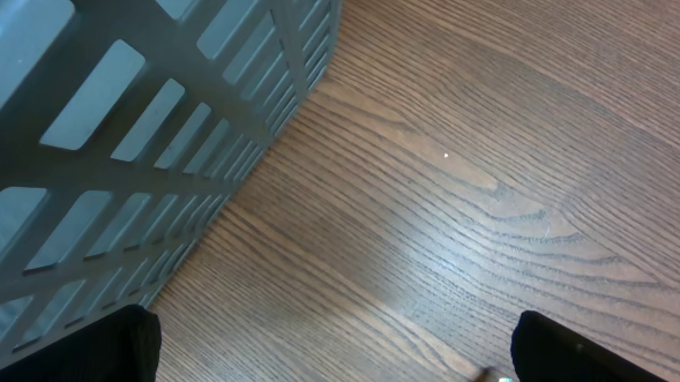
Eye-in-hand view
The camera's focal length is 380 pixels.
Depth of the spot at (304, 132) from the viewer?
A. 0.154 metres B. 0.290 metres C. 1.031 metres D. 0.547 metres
B.
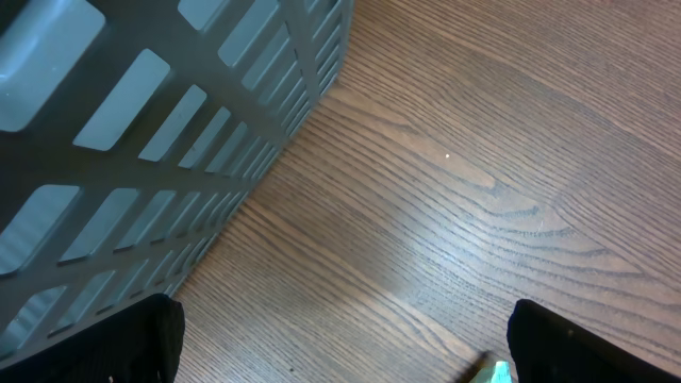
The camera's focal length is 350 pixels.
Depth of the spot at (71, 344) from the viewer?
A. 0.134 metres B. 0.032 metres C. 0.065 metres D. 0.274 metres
C.
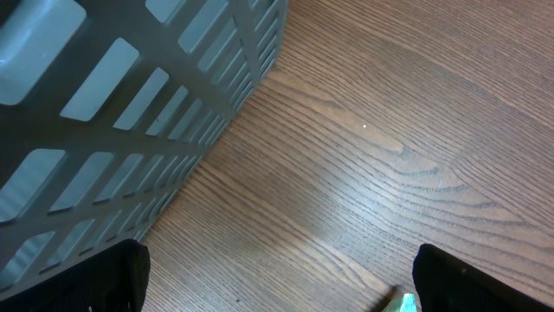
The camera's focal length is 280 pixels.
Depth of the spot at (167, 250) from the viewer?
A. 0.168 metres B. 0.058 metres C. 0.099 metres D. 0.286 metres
D.
